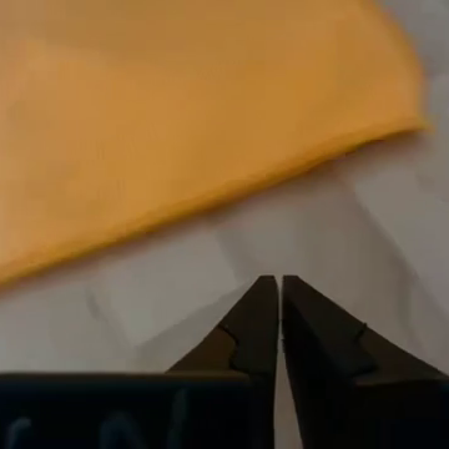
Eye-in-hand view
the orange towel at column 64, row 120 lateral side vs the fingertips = left
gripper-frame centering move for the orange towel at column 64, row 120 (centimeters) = left by 8.4; up by 4.1
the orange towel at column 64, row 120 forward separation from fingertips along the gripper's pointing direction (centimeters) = 6.9
